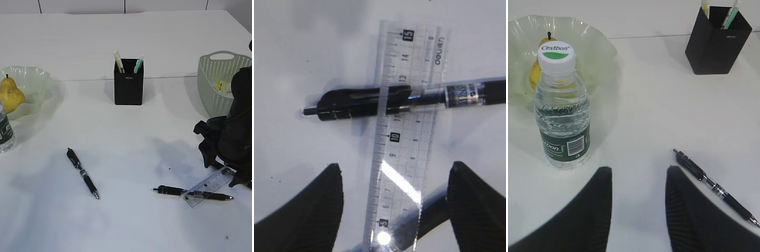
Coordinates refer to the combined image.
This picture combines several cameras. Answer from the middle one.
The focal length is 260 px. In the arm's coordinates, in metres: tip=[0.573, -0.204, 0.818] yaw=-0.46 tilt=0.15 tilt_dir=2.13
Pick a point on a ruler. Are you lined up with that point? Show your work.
Ruler: at (403, 136)
Spot straight below the gripper: (395, 156)
Gap right in the image ≈ 0.004 m
Gap up in the image ≈ 0.010 m
Image right, in the arm's axes = (cos(yaw), sin(yaw)) = (cos(-0.46), sin(-0.46)) = (0.896, -0.444)
Image up, in the arm's axes = (-sin(yaw), cos(yaw)) = (0.444, 0.896)
Move = gap right × image right + gap up × image up = 0.004 × (0.896, -0.444) + 0.010 × (0.444, 0.896) = (0.008, 0.007) m
Target = tip + move = (0.573, -0.204) + (0.008, 0.007) = (0.581, -0.197) m
Length of the move = √(0.008² + 0.007²) = 0.011 m
Lined up (within 0.02 m)? 0.011 < 0.02, so yes
